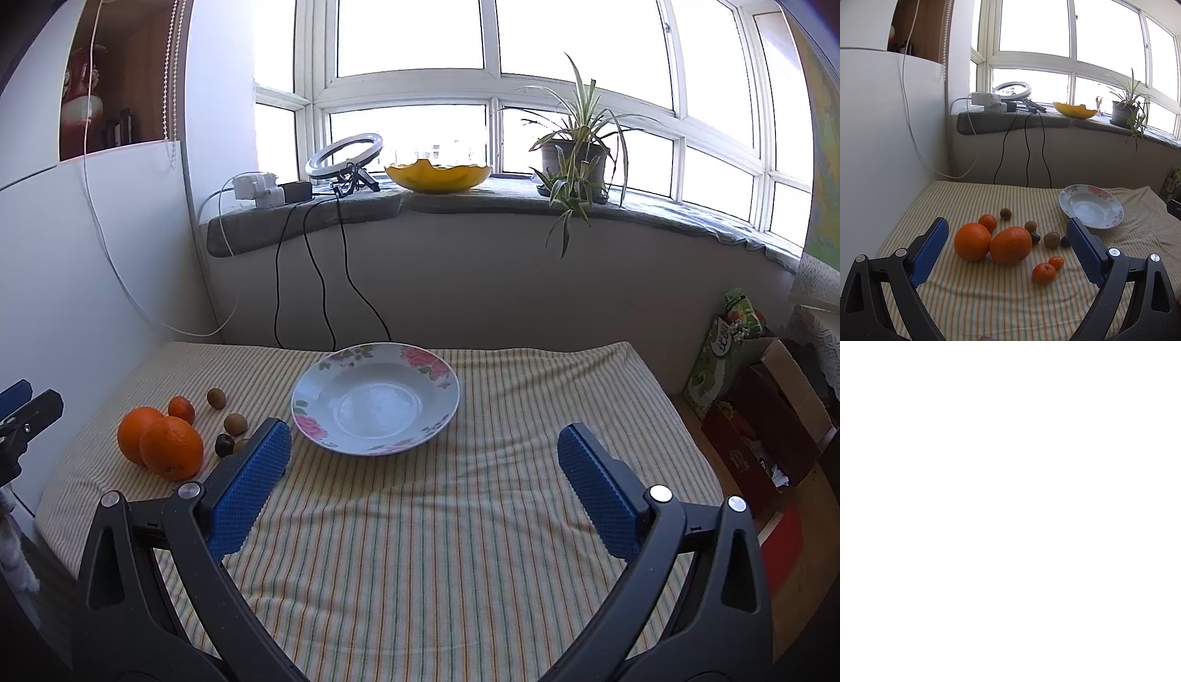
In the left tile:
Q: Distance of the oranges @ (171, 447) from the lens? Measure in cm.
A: 22.5cm
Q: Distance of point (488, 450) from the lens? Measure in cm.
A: 29.8cm
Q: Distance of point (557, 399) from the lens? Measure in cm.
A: 35.3cm
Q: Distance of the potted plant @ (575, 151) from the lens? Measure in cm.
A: 40.5cm
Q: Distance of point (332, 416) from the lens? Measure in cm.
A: 33.4cm
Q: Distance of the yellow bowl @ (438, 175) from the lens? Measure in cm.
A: 48.2cm
